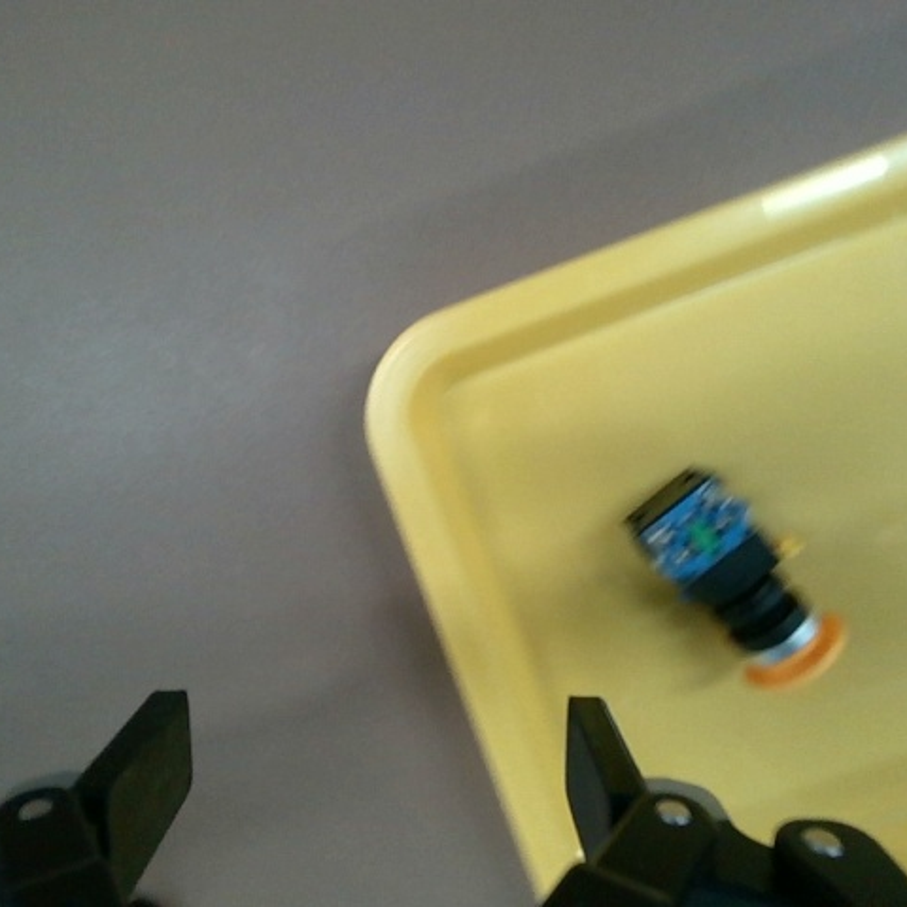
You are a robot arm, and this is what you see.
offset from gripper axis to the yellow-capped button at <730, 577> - right: 11 cm; up: 1 cm
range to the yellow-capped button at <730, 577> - 24 cm
